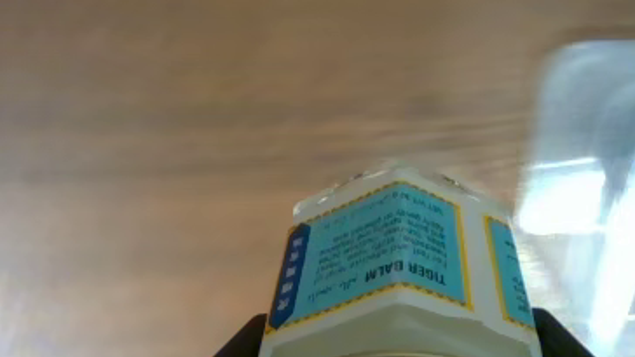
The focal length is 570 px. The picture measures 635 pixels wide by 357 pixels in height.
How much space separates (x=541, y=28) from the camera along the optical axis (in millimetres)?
253

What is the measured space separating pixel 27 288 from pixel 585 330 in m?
0.32

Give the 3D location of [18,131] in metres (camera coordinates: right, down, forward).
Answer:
(-0.121, -0.020, 0.253)

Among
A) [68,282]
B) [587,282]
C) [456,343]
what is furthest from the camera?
[587,282]

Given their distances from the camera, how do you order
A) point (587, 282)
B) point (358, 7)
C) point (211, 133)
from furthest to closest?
point (587, 282) > point (211, 133) > point (358, 7)

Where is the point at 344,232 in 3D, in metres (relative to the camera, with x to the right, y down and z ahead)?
(0.004, 0.008, 0.086)

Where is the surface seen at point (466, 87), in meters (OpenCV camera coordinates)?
(0.072, -0.044, 0.264)

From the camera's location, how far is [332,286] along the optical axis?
0.08 meters

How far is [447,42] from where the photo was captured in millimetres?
252

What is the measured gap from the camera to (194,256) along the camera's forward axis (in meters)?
0.29

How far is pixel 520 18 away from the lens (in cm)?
25.0

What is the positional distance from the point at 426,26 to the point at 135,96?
12.9 cm

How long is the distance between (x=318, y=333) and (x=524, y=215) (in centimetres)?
25.6

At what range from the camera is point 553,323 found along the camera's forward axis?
83mm

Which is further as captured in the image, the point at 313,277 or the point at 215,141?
the point at 215,141

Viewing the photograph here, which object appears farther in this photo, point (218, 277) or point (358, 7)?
point (218, 277)

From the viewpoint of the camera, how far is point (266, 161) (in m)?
0.27

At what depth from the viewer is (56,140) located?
0.26m

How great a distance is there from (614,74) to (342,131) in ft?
0.47

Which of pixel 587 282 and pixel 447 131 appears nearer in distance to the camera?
pixel 447 131

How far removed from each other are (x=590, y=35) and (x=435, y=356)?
24.0cm

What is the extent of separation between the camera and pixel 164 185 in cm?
27.2

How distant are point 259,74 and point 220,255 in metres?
0.10
